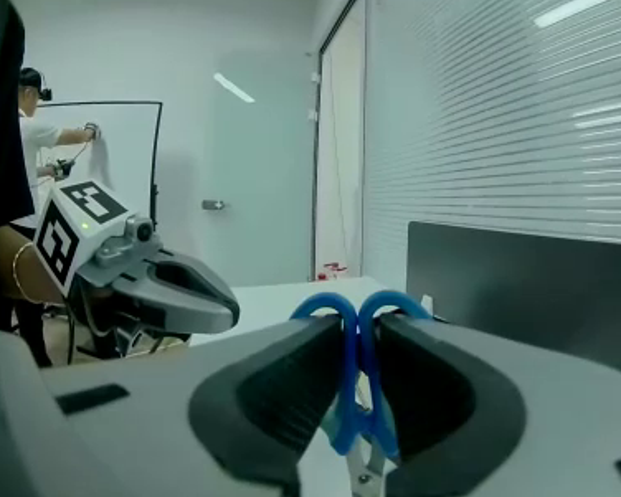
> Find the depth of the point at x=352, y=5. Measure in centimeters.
~110.0 centimeters
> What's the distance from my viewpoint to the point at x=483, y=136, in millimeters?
~429 millimeters
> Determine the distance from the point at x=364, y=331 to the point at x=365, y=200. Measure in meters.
~0.947 meters
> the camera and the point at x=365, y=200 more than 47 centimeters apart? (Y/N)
Y
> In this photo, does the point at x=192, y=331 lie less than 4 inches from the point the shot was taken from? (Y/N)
N
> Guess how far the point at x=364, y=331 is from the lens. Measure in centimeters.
~11.8 centimeters
